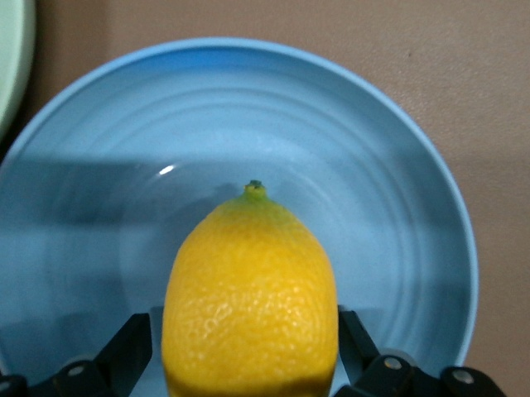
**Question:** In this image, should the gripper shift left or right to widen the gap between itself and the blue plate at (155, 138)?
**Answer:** right

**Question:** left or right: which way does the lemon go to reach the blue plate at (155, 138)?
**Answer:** left

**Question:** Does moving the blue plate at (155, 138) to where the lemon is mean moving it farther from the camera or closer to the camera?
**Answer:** closer

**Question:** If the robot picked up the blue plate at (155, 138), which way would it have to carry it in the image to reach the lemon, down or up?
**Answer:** down

